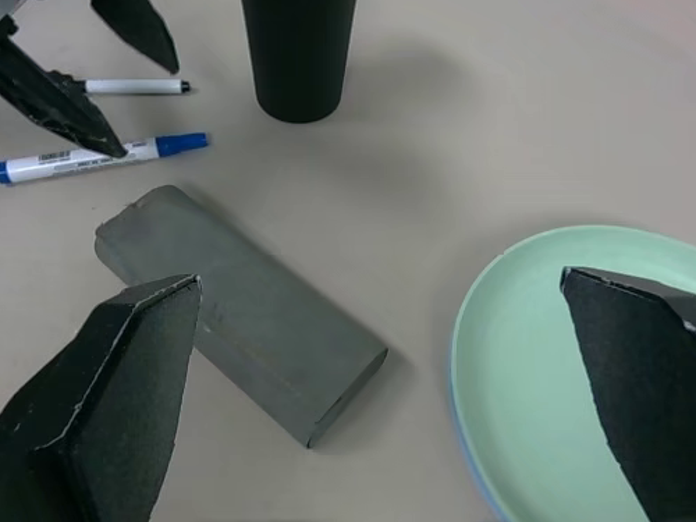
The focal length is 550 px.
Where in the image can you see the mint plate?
(576,370)

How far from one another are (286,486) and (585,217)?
0.747ft

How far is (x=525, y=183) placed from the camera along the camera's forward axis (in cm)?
34.2

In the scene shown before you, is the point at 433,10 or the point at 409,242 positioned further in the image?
the point at 433,10

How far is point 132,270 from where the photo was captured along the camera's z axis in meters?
0.265

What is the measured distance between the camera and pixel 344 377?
241 mm

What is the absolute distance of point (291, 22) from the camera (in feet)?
0.950

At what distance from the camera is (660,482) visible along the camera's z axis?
79 millimetres

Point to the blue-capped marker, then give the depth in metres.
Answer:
[60,164], 0.307 metres

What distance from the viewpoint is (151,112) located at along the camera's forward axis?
0.345m

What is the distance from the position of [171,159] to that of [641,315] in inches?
11.56

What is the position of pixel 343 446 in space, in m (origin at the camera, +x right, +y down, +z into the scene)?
(-0.002, 0.080, 0.243)

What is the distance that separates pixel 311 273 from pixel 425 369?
0.250 ft

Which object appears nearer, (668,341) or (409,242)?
(668,341)

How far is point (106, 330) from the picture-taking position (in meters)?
0.074

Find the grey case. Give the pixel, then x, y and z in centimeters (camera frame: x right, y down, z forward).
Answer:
[240, 312], at (-5.0, 2.4, 25.5)

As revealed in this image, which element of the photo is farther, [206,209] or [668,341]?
[206,209]

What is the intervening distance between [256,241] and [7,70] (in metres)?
0.142

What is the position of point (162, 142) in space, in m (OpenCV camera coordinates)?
(-0.112, -0.072, 0.323)

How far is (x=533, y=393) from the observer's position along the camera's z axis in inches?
10.29
